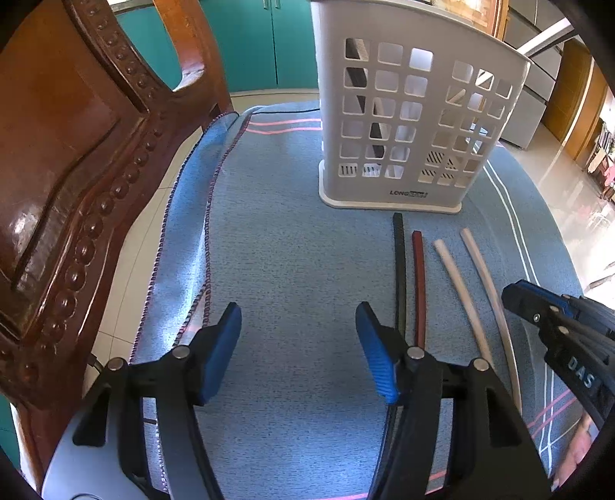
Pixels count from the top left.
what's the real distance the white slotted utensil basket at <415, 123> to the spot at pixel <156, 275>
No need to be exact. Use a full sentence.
The white slotted utensil basket at <415, 123> and the spot at pixel <156, 275> are 21 cm apart.
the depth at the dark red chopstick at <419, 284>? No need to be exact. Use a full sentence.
From the viewpoint of this photo, the dark red chopstick at <419, 284> is 15 cm away.
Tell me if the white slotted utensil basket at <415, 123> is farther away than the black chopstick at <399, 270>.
No.
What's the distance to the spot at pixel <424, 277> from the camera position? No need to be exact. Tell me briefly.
The spot at pixel <424, 277> sits 15 cm from the camera.
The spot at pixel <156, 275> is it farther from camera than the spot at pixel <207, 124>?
No.
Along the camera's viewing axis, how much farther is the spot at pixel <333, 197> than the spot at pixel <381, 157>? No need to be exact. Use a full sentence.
Along the viewing axis, the spot at pixel <333, 197> lies beyond the spot at pixel <381, 157> by 4 cm.
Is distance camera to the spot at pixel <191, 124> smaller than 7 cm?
No.
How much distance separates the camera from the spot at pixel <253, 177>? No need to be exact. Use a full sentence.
The spot at pixel <253, 177> appears at a camera distance of 20 cm.
